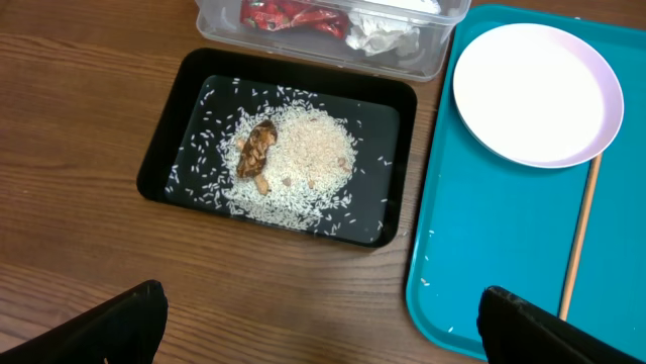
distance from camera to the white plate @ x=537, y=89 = 386 mm
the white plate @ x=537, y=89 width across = 184 mm
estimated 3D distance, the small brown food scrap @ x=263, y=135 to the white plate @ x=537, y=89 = 326 mm
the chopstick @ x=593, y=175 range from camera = 359 mm
